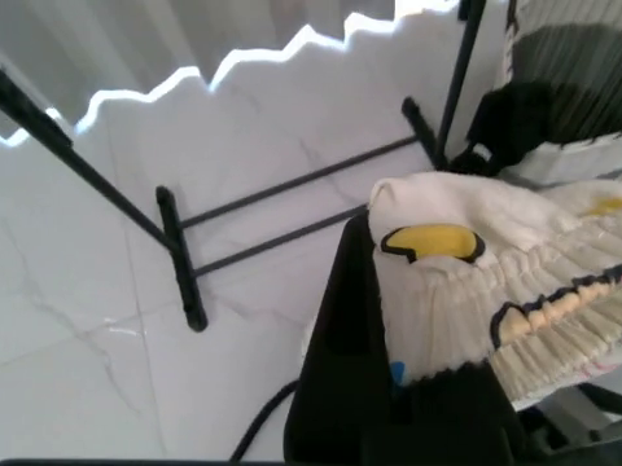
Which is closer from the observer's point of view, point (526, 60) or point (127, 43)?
point (526, 60)

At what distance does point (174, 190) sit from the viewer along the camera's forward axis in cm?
116.3

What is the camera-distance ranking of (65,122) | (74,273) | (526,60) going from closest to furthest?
(526,60), (74,273), (65,122)

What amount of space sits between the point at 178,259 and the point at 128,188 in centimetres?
29.4

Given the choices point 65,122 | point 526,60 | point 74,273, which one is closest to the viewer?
point 526,60

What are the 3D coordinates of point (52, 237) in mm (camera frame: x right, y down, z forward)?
(-670, 12, 1140)

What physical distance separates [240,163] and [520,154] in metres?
0.76

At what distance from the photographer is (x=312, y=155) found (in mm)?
1164

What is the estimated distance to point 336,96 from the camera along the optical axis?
124.0 centimetres

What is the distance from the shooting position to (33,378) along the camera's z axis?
0.99 m

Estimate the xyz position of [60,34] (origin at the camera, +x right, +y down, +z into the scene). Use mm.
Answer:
(-643, -513, 1126)

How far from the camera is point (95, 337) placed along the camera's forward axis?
101.3cm

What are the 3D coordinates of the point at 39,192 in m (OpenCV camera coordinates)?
(-0.742, -0.112, 1.202)

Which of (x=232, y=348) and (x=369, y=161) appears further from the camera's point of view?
(x=369, y=161)

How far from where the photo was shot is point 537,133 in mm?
610

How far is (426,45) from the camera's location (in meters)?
1.28

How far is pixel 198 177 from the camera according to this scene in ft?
3.85

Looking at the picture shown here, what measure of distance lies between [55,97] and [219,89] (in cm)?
44.9

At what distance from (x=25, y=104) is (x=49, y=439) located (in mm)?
720

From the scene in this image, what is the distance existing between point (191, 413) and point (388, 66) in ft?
3.54

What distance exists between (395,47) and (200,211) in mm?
781

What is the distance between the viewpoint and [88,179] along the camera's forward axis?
729mm
